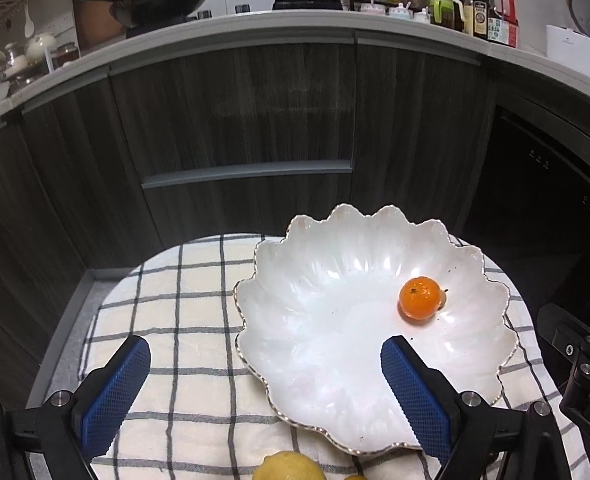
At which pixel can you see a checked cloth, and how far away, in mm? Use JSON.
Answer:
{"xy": [175, 314], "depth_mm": 325}

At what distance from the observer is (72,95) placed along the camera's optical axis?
0.528 m

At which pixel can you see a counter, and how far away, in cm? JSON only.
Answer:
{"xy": [269, 25], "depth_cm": 49.8}

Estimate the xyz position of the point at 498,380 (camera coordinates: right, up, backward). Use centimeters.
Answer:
(18.0, -11.5, -18.3)

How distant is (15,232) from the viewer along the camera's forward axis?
55.7 cm

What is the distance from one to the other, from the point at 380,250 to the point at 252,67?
1.638 ft

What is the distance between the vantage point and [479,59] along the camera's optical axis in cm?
54.5

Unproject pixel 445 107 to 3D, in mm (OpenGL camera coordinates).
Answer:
(407, 354, -641)

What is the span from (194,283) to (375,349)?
0.789 ft

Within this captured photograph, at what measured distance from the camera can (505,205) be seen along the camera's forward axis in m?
0.634

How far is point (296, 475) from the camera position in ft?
0.508

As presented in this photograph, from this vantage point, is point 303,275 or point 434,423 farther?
point 303,275

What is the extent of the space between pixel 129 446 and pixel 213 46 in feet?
2.368

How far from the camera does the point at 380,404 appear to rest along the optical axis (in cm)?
23.4

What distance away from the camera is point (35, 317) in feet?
2.010

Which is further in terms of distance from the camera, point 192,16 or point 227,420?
point 192,16

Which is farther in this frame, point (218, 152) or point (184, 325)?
point (218, 152)

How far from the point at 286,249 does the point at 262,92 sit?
460 millimetres

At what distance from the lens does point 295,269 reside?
0.336m

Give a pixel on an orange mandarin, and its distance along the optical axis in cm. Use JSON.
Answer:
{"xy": [419, 297], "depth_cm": 28.4}

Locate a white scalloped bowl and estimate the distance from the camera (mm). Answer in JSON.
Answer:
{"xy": [340, 314], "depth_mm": 318}
